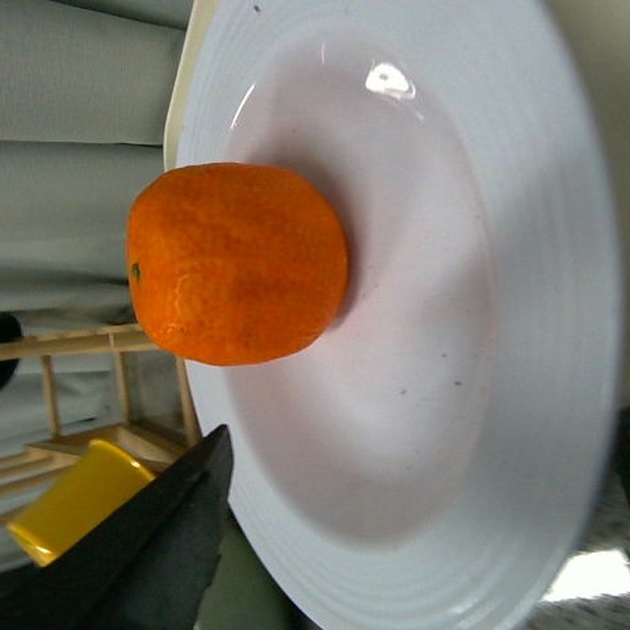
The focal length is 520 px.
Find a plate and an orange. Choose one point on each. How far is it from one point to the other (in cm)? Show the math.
Plate: at (421, 453), depth: about 16.3 cm
Orange: at (238, 255), depth: about 15.1 cm
Offset across the image: about 8.1 cm
Depth offset = 16.3 - 15.1 = 1.2 cm
Distance = sqrt(offset across the image^2 + depth offset^2) = sqrt(8.1^2 + 1.2^2) = 8.2 cm
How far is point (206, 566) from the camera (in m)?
0.088
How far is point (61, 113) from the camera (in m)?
0.275
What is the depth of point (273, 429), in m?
0.223
